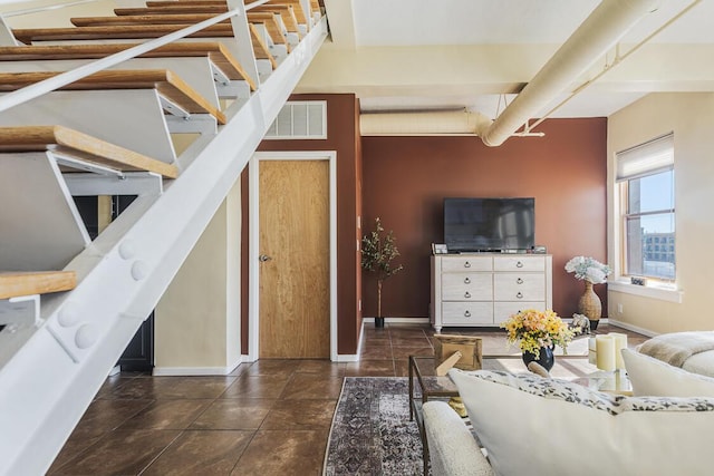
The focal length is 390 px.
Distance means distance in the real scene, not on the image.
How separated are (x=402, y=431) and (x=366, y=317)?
337 cm

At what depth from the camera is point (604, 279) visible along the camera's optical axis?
5.28 metres

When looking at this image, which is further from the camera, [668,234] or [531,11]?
[668,234]

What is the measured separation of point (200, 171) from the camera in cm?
111

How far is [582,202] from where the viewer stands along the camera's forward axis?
564cm

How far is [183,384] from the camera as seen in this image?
3.34 metres

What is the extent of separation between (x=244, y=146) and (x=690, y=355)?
7.55 ft

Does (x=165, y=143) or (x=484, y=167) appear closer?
(x=165, y=143)

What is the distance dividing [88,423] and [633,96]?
653 centimetres

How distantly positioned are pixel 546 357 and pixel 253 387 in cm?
227

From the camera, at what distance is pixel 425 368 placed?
2.27 m

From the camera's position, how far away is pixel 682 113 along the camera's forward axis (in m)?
4.29

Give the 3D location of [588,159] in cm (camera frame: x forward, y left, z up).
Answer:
(564, -338, 114)

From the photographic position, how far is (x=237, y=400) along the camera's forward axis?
2.96 metres

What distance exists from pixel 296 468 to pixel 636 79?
4176 millimetres

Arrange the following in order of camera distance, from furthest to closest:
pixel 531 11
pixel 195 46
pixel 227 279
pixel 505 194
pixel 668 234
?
pixel 505 194 > pixel 668 234 > pixel 227 279 > pixel 531 11 > pixel 195 46

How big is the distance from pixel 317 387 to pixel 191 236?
2.44m

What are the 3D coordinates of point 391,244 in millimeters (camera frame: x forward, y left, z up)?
(5652, -497, -98)

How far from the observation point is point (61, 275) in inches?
24.6

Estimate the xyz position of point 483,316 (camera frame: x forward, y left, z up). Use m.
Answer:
(5.18, -1.70, -1.05)

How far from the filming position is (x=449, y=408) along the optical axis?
1.18 m

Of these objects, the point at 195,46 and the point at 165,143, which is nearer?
the point at 165,143

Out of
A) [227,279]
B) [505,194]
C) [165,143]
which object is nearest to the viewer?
[165,143]
